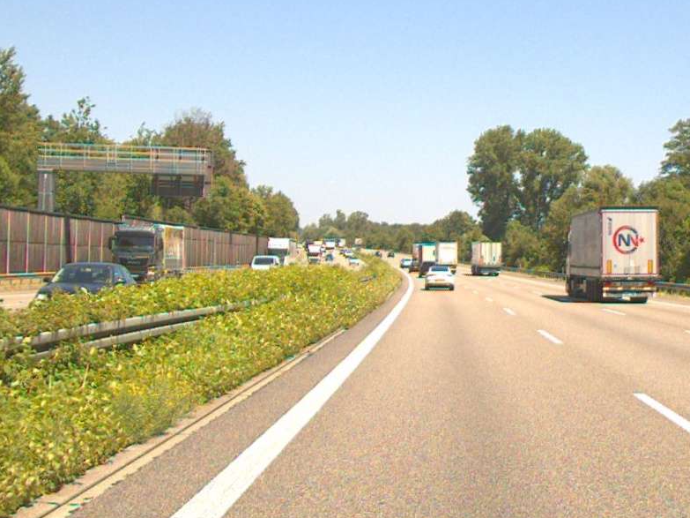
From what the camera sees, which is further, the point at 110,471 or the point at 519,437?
the point at 519,437

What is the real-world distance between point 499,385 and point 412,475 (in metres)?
8.28

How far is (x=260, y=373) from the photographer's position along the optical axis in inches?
806

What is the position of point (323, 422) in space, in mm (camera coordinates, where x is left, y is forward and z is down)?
(198, 14160, 1537)

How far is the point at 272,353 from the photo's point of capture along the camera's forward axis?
72.1ft

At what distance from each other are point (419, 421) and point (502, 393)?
3.33 metres

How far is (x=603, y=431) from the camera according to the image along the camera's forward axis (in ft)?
43.3

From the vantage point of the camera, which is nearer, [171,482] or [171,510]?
[171,510]

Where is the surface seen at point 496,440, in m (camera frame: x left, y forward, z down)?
(-1.35, 12.62, 1.54)

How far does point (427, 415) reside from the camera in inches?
580

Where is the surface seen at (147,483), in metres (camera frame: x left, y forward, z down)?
(1.37, 10.19, 1.50)

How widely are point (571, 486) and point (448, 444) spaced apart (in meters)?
2.50

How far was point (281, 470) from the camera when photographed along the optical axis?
1077cm

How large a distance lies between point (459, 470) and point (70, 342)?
20.5 feet

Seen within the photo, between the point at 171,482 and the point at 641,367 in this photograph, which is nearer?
the point at 171,482

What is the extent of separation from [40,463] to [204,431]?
3.62 m

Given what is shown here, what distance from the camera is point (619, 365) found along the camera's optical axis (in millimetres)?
21937

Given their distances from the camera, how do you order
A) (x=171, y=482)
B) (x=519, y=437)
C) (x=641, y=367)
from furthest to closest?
(x=641, y=367) → (x=519, y=437) → (x=171, y=482)

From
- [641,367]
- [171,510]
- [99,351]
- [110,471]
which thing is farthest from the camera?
[641,367]

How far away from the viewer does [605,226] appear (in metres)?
60.1

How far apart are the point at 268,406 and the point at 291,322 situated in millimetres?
10520

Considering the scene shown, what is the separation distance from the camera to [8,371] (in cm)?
1318

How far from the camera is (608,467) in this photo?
10.8 meters
